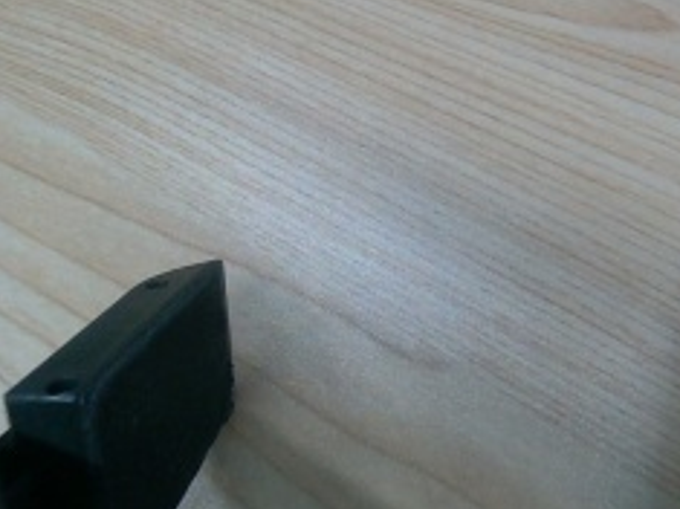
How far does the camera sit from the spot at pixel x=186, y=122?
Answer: around 0.132 m
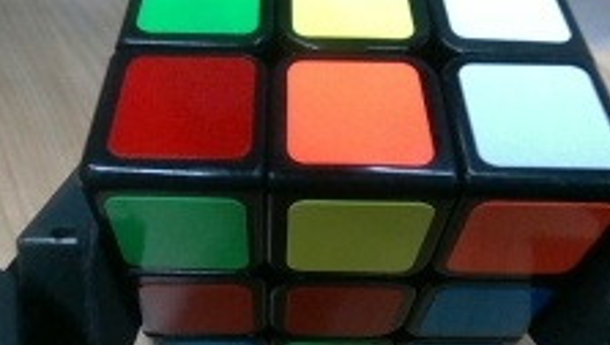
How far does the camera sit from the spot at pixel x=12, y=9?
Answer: around 0.205 m
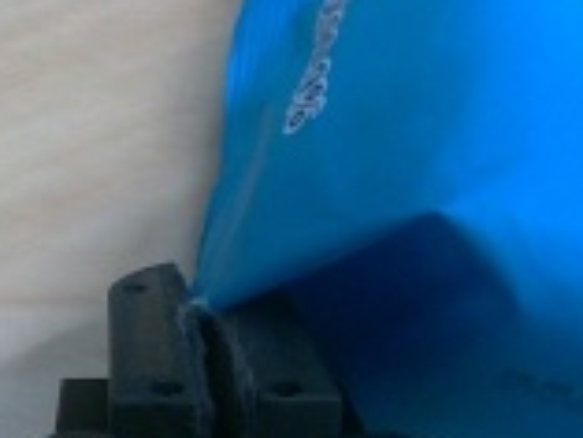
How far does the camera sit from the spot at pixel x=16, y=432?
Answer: around 0.112 m
